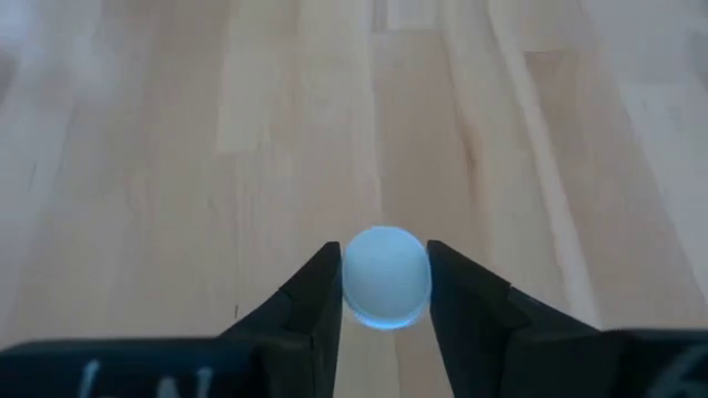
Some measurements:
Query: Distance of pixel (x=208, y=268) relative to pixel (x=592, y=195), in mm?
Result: Close to 201 mm.
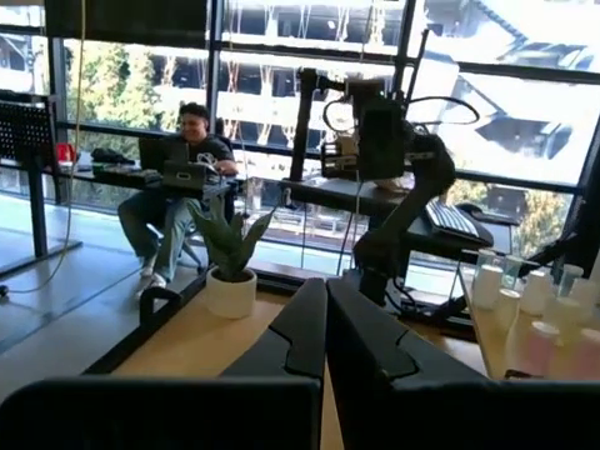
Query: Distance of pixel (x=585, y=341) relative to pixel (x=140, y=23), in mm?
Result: Close to 3807 mm.
